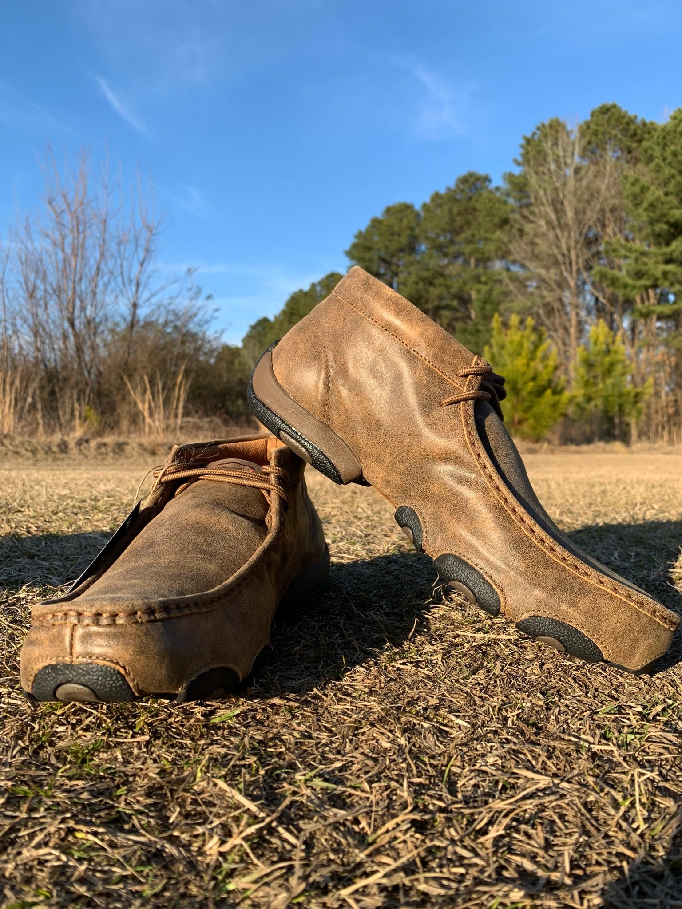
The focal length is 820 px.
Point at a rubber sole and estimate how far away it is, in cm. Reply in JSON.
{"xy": [411, 523], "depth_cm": 47.5}
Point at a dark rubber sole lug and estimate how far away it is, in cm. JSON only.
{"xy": [292, 433], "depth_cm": 49.4}
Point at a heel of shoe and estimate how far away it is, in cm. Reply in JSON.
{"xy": [299, 426], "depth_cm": 49.9}
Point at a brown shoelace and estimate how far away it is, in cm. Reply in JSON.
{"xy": [225, 476], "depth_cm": 46.7}
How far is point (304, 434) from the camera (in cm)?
49.5
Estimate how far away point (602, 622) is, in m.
0.419
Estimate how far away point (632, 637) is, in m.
0.417
